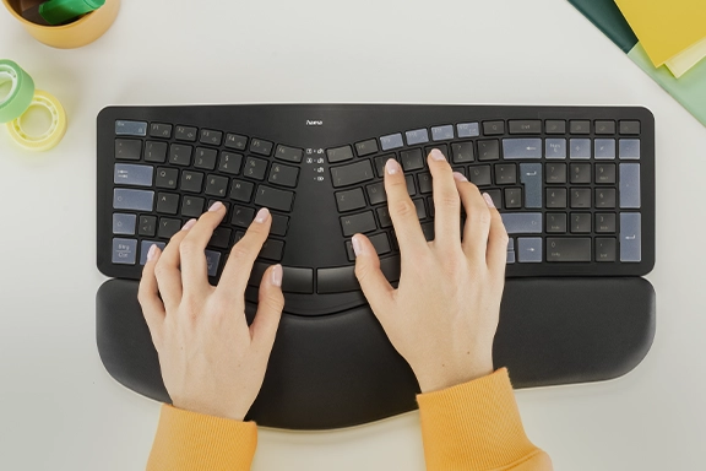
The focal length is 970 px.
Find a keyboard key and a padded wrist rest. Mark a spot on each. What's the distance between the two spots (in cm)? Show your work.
Keyboard key: at (630, 237), depth ≈ 75.2 cm
Padded wrist rest: at (380, 375), depth ≈ 74.4 cm
Difference in the image plane ≈ 22.1 cm
Depth difference = 75.2 - 74.4 = 0.8 cm
Straight-line distance = √(difference in the image plane² + depth difference²) = √(22.1² + 0.8²) = 22.1 cm
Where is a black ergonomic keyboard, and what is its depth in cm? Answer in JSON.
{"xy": [342, 188], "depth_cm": 73.9}
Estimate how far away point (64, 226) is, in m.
0.77
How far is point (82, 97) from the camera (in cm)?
77.3
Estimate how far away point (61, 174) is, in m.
0.77
